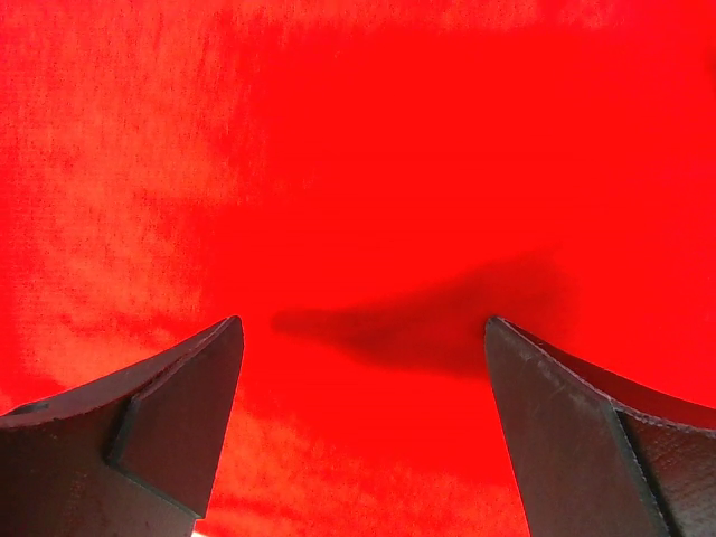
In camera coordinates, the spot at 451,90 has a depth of 5.0 in.
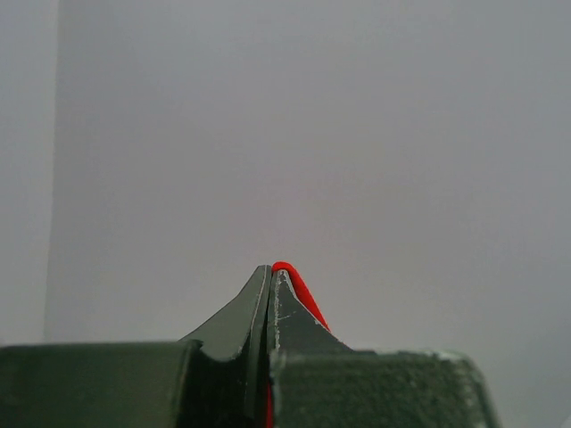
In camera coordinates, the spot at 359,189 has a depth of 22.9 in.
